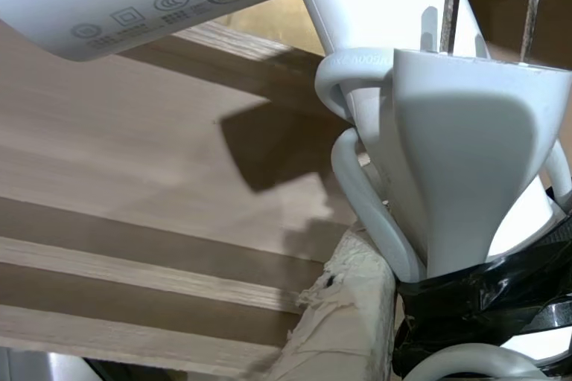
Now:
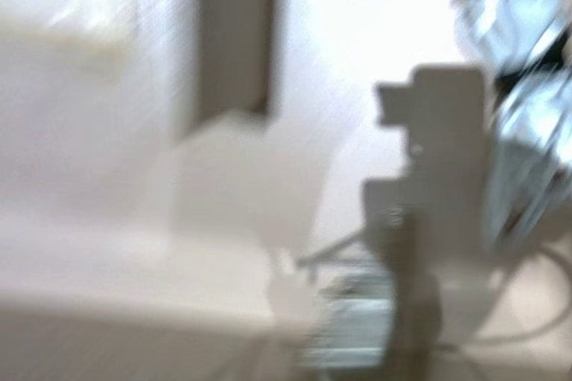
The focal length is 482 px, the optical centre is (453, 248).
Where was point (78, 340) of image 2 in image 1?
[245, 255]
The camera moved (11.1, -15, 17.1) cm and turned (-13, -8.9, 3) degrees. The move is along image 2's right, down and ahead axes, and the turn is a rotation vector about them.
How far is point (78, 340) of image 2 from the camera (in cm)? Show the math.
In image 1: (245, 255)
Lens distortion: small
Corrected for the turn = (245, 255) rotated by (13, 8.9, -3) degrees = (324, 155)
Shift in x = 324 - 78 = 246 px
Pixels from centre = 324 - 453 = -129 px
Depth = (focal length * move right - pixels from centre * move ahead) / shift = (482 * 11.1 - (-129) * 17.1) / 246 = (5350.2 - (-2205.9)) / 246 = 7556.1 / 246 = 30.7 cm
